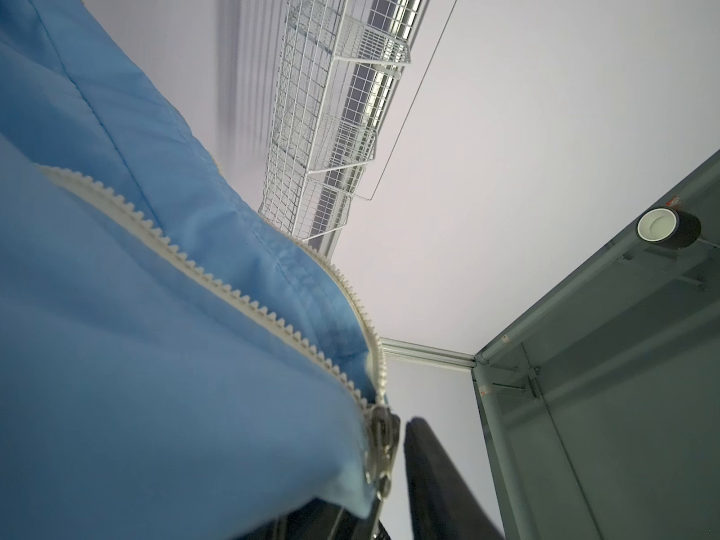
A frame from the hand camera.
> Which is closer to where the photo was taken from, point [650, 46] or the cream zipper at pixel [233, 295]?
The cream zipper at pixel [233, 295].
